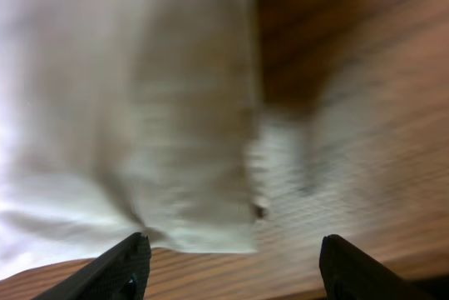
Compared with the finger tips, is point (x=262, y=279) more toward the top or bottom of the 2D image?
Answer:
bottom
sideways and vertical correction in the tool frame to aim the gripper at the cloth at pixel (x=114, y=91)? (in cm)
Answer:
left by 3.6 cm / up by 5.3 cm
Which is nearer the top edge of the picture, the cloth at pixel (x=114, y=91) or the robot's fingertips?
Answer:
the cloth at pixel (x=114, y=91)
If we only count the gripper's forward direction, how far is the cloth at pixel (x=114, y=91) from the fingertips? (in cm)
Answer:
~0.9 cm
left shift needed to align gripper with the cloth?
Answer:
yes
